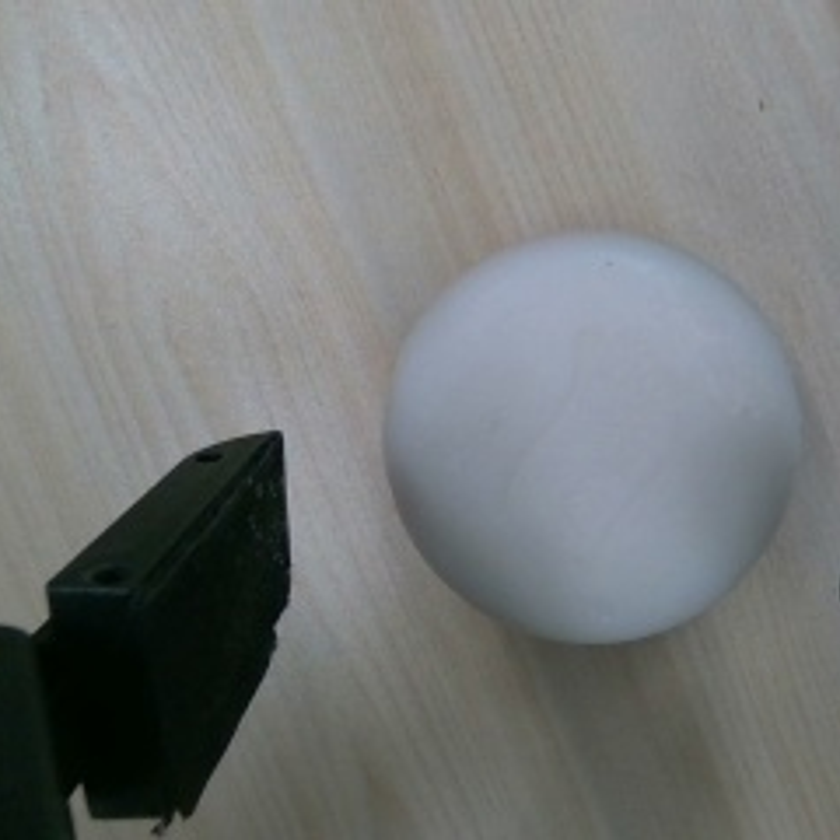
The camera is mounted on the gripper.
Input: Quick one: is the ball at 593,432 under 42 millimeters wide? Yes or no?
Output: no
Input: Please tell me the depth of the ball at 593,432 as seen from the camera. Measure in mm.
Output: That's 115 millimeters.
